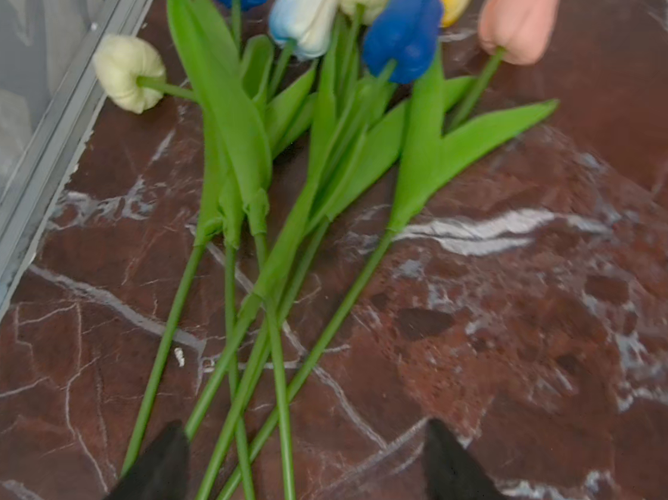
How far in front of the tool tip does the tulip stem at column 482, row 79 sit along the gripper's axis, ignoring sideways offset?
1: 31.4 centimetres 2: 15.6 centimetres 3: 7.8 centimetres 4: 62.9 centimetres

2

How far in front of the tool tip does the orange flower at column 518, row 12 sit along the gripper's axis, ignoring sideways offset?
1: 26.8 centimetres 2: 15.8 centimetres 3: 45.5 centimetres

2

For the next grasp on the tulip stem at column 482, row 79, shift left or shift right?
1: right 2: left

1

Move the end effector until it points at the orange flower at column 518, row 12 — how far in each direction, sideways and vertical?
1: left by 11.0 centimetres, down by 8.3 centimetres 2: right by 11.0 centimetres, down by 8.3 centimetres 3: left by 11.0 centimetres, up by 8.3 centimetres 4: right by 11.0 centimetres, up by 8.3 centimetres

4

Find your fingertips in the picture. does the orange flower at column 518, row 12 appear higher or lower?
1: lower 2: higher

2

